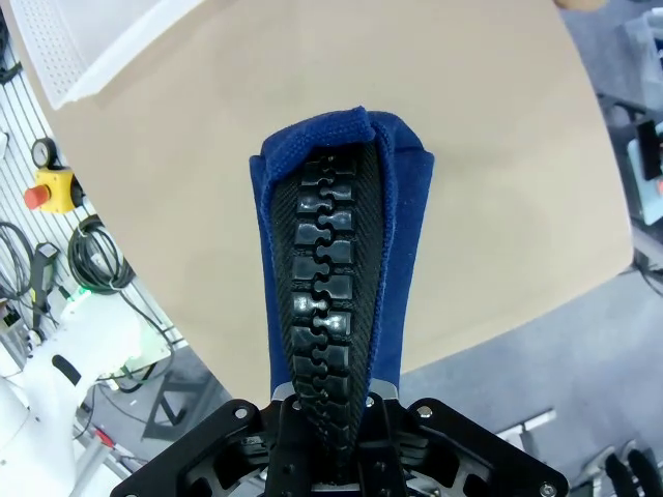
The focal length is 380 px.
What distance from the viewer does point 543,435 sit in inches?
67.84

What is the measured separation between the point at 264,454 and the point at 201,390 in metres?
1.72

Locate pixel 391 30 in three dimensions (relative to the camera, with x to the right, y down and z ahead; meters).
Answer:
(0.057, -0.218, 0.316)

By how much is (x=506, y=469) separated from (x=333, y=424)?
0.04 metres

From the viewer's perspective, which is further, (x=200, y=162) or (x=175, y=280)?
(x=175, y=280)

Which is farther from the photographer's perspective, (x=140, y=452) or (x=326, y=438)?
(x=140, y=452)

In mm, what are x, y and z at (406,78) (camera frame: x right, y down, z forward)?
(73, -173, 334)

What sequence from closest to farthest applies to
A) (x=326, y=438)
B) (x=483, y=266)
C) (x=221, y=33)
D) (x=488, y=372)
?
(x=326, y=438), (x=221, y=33), (x=483, y=266), (x=488, y=372)

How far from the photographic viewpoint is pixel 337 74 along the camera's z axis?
0.34 m

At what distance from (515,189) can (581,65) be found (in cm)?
16.3

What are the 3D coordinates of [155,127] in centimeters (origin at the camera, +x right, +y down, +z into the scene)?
(-20.0, -14.5, 37.7)

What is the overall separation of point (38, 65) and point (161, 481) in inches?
17.30

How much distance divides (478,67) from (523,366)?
1.58m

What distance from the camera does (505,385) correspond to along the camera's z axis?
1.58m

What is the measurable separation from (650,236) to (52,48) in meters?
1.32

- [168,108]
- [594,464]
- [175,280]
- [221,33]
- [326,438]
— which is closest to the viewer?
[326,438]

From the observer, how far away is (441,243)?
0.40 meters

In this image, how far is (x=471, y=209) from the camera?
0.38m

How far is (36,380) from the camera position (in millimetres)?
423

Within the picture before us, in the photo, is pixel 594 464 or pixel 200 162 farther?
pixel 594 464

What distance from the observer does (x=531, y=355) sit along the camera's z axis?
150.8cm

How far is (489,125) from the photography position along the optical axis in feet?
1.12

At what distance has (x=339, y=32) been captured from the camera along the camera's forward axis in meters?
0.32
